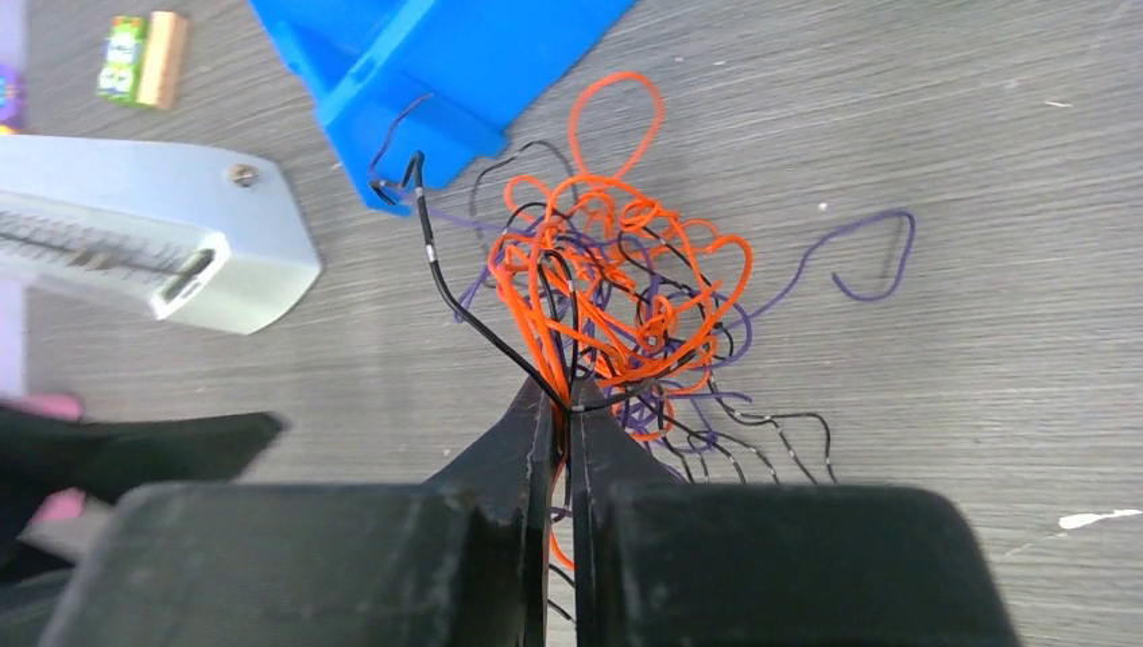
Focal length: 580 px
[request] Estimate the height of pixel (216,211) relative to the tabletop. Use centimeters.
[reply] 6.2 centimeters.
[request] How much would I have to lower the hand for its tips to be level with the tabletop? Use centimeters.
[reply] 15.9 centimeters.
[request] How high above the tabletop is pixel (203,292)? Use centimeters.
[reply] 6.2 centimeters.
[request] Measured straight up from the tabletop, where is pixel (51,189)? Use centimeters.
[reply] 14.1 centimeters.
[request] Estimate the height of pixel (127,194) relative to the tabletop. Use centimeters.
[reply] 10.8 centimeters.
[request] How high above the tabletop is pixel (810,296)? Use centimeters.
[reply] 0.0 centimeters.
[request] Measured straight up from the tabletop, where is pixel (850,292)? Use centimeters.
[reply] 0.0 centimeters.
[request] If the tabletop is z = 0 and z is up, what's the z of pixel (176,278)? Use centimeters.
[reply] 6.7 centimeters.
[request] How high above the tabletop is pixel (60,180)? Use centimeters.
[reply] 13.6 centimeters.
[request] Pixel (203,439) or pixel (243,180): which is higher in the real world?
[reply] Pixel (203,439).
